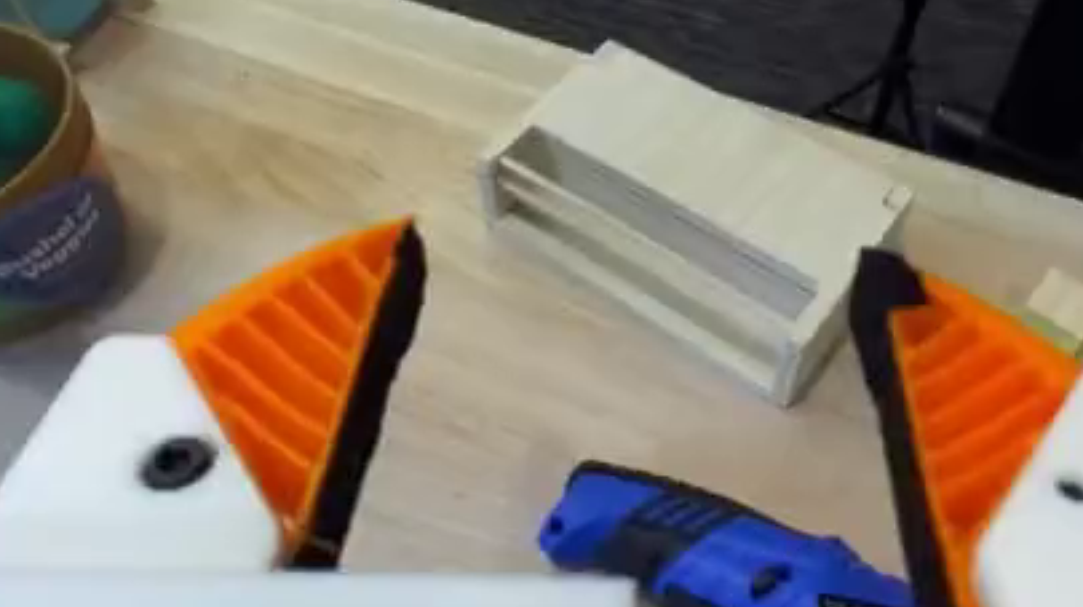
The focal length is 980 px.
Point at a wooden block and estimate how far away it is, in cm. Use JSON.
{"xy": [683, 220], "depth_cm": 46.6}
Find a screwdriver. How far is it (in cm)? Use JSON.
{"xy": [739, 560], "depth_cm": 36.9}
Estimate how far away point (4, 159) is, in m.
0.428
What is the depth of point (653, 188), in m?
0.465
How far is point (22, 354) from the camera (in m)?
0.465
